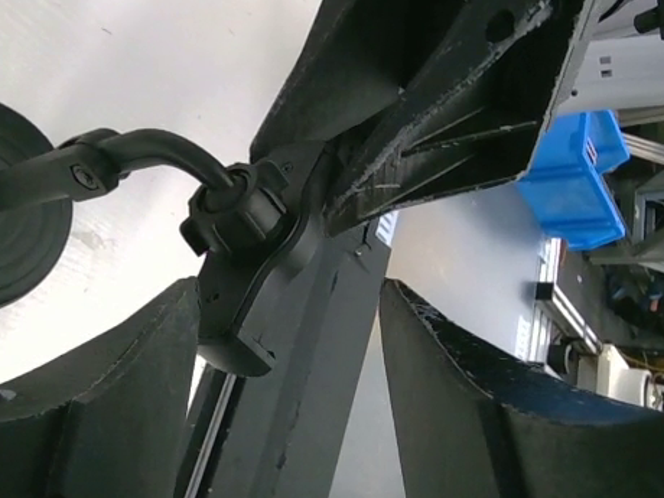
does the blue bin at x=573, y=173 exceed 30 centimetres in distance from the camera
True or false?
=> True
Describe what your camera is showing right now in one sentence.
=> Black gripper parts frame a black jointed arm on a mount over a pale surface, with a blue container and some blurry equipment in the background on the right.
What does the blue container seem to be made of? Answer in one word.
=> Plastic
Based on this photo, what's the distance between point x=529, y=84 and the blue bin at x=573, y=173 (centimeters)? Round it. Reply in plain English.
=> 63 centimetres
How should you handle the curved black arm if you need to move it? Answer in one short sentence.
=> Grip it firmly but gently, and don't force it against its joint.
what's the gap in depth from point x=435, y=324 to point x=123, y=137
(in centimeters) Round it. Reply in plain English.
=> Estimated 6 centimetres.
